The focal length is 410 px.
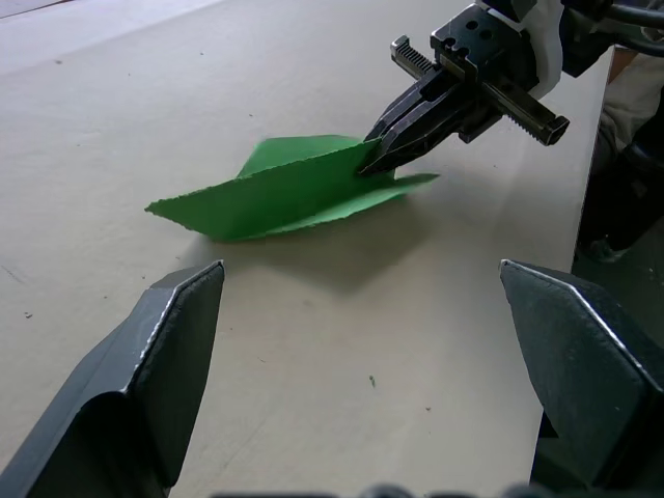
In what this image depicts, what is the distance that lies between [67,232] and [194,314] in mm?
128

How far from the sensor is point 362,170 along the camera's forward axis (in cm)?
22.7

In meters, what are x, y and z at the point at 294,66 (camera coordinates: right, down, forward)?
(-0.028, -0.133, 0.298)

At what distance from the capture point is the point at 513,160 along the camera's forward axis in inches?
11.61

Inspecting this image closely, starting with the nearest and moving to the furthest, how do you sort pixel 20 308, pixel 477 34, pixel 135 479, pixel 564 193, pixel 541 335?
pixel 135 479
pixel 541 335
pixel 20 308
pixel 477 34
pixel 564 193

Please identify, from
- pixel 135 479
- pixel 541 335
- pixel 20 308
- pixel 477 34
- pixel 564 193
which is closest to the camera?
pixel 135 479

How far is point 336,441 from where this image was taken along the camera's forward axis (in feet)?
0.49

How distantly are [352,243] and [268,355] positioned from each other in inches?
2.96

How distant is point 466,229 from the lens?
238mm

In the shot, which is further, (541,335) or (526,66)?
(526,66)

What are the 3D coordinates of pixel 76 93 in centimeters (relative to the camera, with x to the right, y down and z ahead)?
(-14.5, -8.7, 22.8)

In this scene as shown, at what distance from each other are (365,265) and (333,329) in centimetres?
4.1

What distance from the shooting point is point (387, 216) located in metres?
0.23

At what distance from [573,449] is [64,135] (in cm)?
24.4

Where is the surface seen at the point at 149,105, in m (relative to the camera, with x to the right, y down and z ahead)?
(-0.106, -0.083, 0.236)

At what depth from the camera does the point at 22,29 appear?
25.3cm

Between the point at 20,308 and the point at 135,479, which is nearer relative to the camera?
the point at 135,479

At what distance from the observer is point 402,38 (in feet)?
0.81

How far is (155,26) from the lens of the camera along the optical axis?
0.952ft

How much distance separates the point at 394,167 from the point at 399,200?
21 millimetres

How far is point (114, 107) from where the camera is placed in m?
0.23

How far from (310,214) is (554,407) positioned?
157mm

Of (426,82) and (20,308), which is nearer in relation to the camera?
(20,308)
